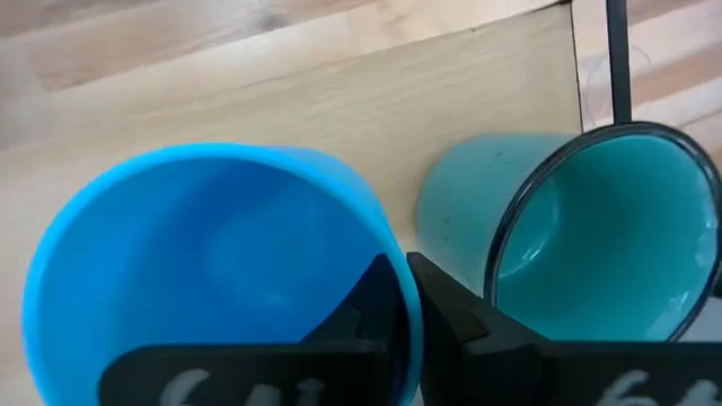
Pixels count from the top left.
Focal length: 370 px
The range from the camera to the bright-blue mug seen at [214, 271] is 14 centimetres.
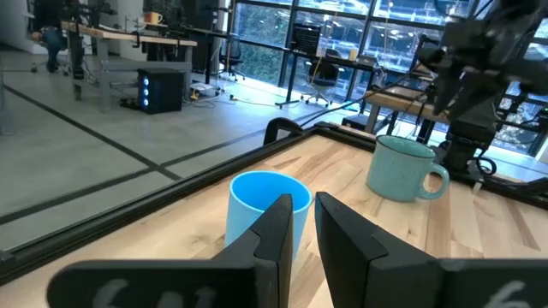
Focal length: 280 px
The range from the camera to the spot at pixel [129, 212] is 34 centimetres.
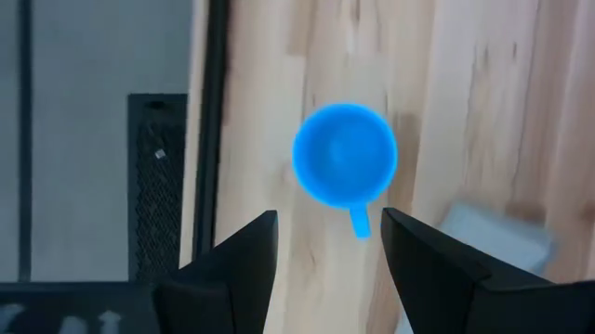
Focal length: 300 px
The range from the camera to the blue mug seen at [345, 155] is 34 centimetres.
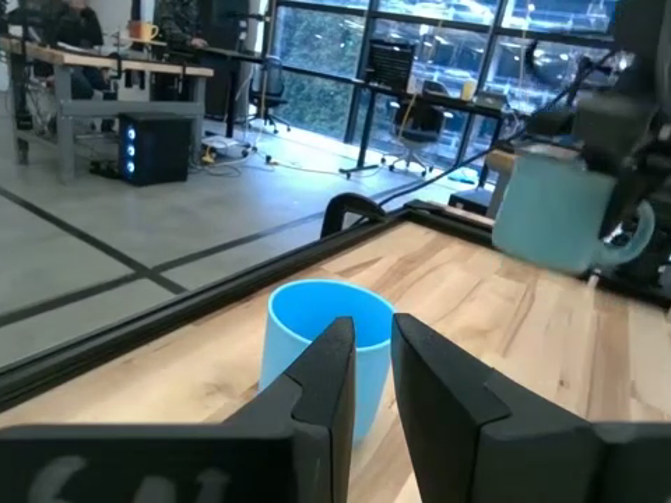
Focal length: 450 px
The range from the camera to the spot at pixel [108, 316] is 179 centimetres.
